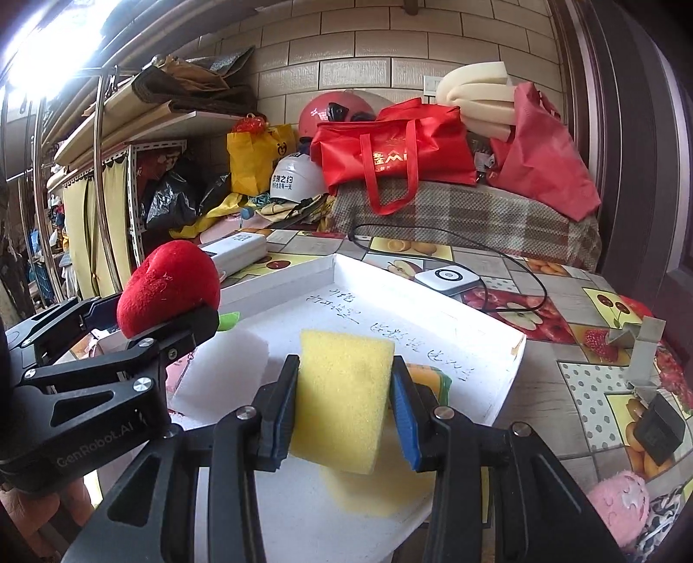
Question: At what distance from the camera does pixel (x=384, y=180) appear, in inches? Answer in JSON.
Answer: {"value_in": 22.5}

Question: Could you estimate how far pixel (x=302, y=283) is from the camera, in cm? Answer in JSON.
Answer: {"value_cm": 31.3}

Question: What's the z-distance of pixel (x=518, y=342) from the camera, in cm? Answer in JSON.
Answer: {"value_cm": 18.5}

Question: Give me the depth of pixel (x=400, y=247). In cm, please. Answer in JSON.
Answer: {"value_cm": 48.6}

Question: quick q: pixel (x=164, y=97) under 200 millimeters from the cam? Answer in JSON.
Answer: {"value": false}

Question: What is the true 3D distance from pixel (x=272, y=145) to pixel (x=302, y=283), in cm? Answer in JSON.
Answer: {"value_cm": 65.0}

